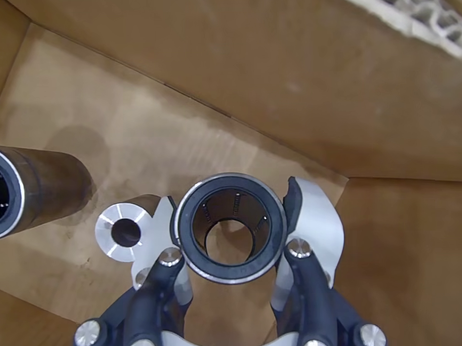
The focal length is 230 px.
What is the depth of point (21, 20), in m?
0.16
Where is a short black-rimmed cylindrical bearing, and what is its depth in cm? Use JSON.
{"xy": [228, 267], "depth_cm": 9.8}
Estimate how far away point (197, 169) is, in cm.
18.6
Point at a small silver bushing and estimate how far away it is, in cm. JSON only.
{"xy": [124, 232], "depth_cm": 14.6}
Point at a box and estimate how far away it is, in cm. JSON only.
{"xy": [228, 48], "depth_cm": 8.7}
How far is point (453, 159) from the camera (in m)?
0.09
